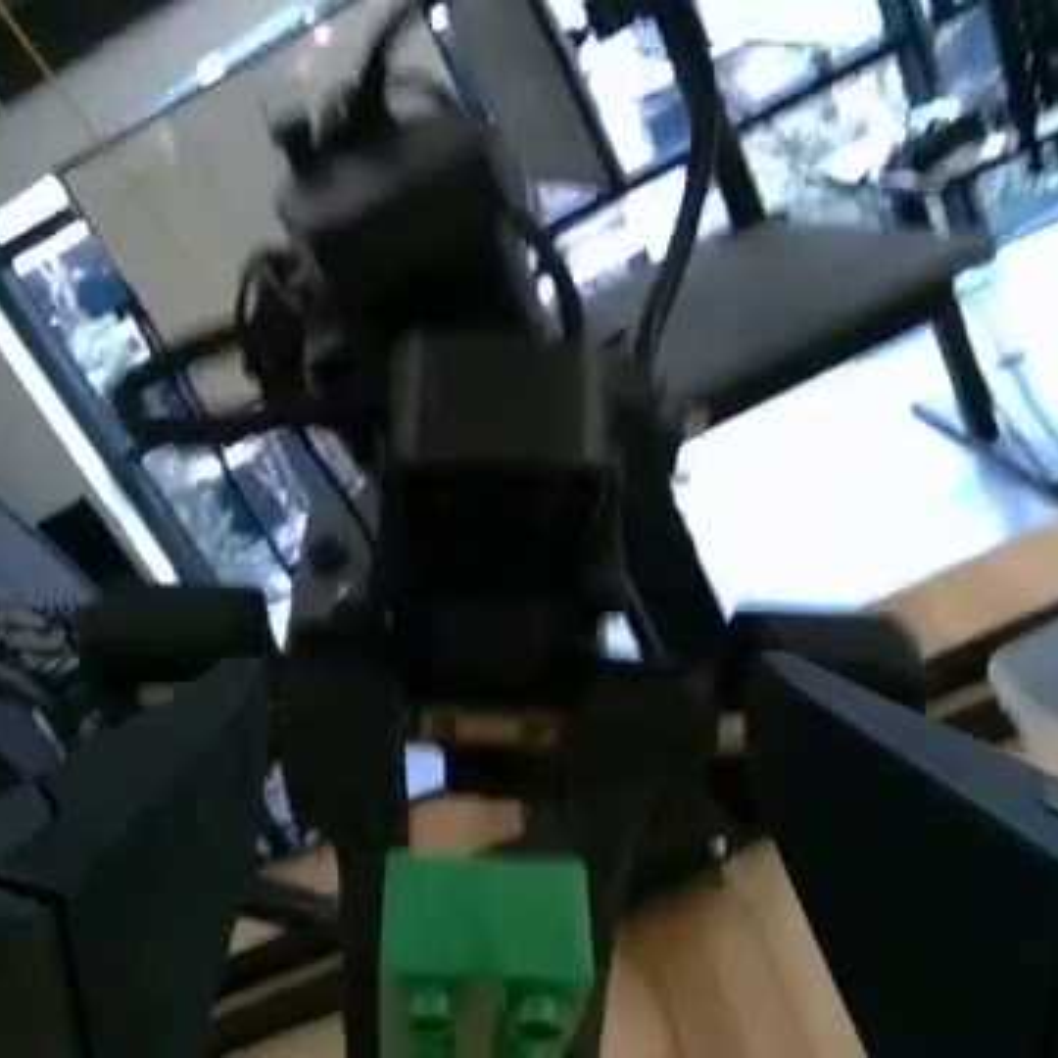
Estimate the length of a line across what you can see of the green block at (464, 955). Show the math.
Actual size ≈ 3.0 cm
Edges: (383, 955), (592, 955)
Size in the image = 592 - 383 = 209 px
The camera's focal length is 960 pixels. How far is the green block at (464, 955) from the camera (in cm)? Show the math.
Distance = focal length · actual size / size in the image = 960 · 3.0 / 209 = 13.8 cm
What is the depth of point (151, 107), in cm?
301.2
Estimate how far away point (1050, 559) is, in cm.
64.2
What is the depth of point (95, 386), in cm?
345.0
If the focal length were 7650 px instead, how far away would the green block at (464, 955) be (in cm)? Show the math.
Distance = focal length · actual size / size in the image = 7650 · 3.0 / 209 = 109.8 cm
